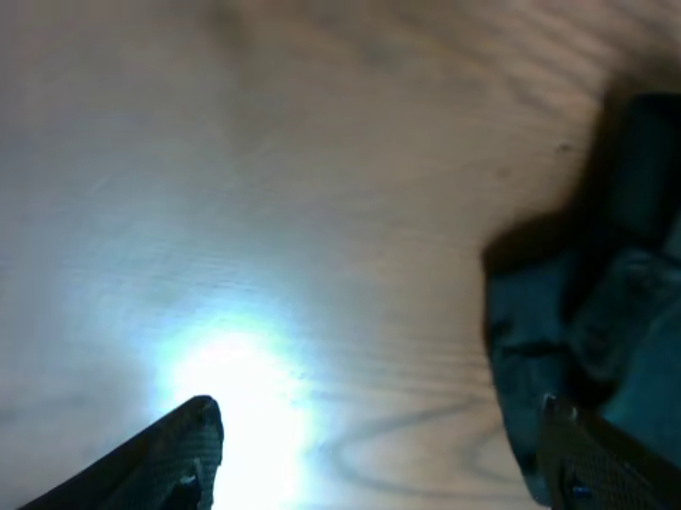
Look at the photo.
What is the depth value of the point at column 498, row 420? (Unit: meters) Roughly 0.298 meters from the viewpoint.
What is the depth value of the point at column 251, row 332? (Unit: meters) Roughly 0.242 meters from the viewpoint.
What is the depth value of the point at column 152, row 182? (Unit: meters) Roughly 0.212 meters from the viewpoint.
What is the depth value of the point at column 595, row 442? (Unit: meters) Roughly 0.069 meters from the viewpoint.
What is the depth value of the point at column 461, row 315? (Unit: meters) Roughly 0.268 meters from the viewpoint.
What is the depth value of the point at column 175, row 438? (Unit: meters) Roughly 0.080 meters from the viewpoint.
